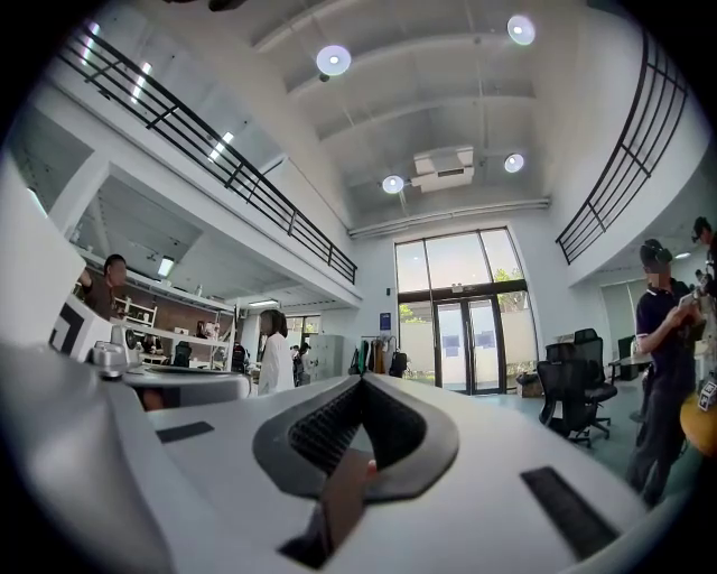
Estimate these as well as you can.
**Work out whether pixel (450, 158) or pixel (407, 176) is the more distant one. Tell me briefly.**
Farther: pixel (407, 176)

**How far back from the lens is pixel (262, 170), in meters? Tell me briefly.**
Depth: 3.22 m.

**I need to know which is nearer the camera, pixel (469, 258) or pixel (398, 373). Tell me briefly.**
Pixel (398, 373), it seems.

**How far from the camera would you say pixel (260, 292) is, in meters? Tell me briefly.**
About 3.85 m.

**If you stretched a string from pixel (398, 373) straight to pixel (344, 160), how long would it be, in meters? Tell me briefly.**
Around 5.63 m, point to point.

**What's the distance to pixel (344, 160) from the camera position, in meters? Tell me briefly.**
Approximately 3.93 m.

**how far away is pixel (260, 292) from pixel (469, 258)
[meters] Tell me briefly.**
My estimate is 5.73 m.

